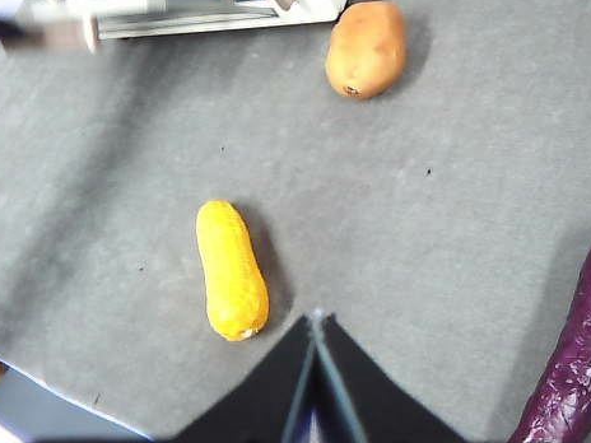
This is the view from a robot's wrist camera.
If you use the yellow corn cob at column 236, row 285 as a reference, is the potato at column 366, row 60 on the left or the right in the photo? right
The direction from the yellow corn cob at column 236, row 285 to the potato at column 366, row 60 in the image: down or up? up
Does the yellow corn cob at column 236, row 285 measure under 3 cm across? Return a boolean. false
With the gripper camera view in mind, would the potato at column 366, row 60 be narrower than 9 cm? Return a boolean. true
